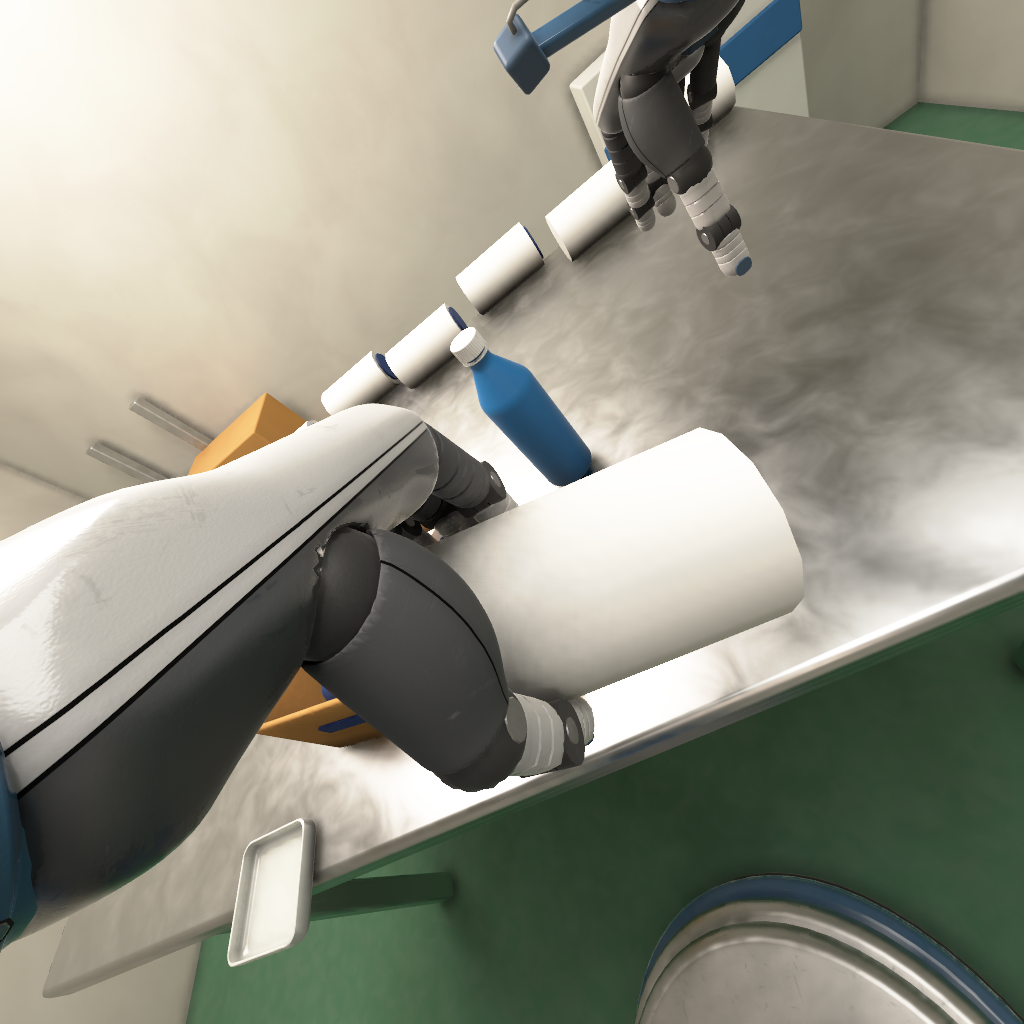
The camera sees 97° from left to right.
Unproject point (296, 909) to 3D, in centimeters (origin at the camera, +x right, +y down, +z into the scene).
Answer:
(-22.1, 40.7, 46.1)

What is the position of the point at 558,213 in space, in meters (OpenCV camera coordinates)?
(0.082, -0.525, 0.791)

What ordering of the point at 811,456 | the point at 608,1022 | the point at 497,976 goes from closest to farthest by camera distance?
1. the point at 811,456
2. the point at 608,1022
3. the point at 497,976

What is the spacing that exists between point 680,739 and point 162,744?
40.1cm

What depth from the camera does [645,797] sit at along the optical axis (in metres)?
1.095

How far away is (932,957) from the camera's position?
66.1cm

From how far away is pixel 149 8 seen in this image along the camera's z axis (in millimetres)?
1190

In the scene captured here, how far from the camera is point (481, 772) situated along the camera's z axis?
0.124 meters

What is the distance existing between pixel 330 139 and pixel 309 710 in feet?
5.754

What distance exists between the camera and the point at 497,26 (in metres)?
1.347

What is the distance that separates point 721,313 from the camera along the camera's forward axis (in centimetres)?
56.7

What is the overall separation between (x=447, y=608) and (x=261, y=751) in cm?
72.2

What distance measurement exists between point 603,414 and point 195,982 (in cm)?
238.8

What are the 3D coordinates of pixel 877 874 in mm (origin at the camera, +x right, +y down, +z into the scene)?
(672, 667, 828)

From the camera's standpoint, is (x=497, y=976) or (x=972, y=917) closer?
(x=972, y=917)

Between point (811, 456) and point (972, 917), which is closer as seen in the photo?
point (811, 456)

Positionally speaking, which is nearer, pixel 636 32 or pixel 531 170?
pixel 636 32

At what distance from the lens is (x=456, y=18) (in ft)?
4.324

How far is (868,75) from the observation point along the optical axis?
1.628m

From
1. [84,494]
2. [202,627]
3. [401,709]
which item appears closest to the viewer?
[202,627]

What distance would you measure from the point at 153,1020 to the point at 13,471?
2.156 metres

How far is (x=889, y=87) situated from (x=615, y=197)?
72.33 inches

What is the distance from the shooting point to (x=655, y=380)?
0.574m
